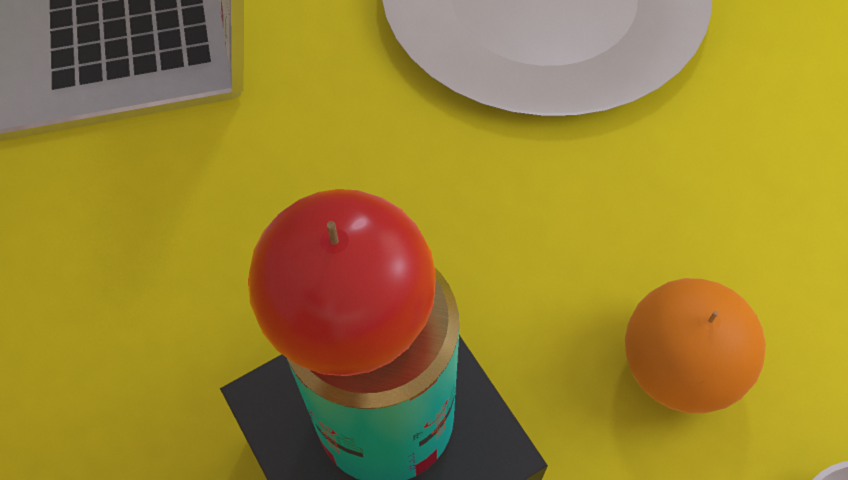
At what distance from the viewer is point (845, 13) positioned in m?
0.66

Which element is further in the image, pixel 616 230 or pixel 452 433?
pixel 616 230

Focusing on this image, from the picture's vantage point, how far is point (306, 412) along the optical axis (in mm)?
434

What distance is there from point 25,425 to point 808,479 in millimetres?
449

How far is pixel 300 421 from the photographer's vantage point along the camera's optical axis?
0.43m

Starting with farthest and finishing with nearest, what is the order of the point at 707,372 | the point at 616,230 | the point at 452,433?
the point at 616,230
the point at 707,372
the point at 452,433

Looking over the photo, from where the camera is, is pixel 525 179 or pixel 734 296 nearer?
pixel 734 296

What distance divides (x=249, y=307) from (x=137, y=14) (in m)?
0.25

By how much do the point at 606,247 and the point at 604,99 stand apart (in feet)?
0.36

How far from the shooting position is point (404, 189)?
593mm

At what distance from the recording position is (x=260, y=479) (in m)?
0.50

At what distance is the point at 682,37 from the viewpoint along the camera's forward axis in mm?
636

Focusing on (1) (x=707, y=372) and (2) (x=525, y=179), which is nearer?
(1) (x=707, y=372)

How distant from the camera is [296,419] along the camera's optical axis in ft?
1.42

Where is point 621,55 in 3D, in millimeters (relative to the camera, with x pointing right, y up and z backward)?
(141, 132, -635)

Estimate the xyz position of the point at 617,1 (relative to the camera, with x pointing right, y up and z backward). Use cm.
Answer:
(14.5, 17.8, -66.4)

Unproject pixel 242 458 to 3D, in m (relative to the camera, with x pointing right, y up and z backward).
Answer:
(-0.104, -0.125, -0.508)

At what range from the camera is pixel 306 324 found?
27.3 centimetres

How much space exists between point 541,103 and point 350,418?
13.44 inches

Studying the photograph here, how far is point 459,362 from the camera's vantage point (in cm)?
44.6

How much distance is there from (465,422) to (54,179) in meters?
0.34

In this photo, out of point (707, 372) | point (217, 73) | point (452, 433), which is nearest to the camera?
point (452, 433)

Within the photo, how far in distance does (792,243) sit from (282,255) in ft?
1.33
